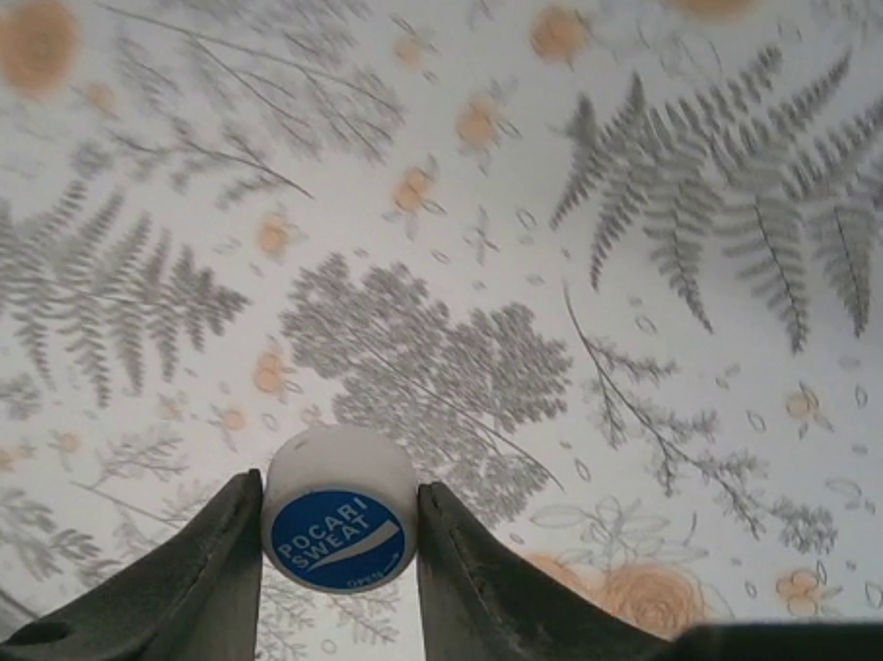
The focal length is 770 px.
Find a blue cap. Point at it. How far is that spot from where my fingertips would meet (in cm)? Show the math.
Where the fingertips would meet: pixel (341, 494), depth ≈ 14.9 cm
Blue cap: pixel (339, 531), depth ≈ 13.6 cm
Forward = object depth − fingertip depth = 13.6 − 14.9 = -1.3 cm
Right of the fingertips ≈ 0.0 cm
Down from the fingertips ≈ 0.5 cm
Total distance = √(forward² + right² + down²) = √((-1.3)² + 0.0² + 0.5²) = 1.4 cm
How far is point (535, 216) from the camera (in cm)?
29.2
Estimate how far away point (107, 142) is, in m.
0.349
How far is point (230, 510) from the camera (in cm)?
12.2
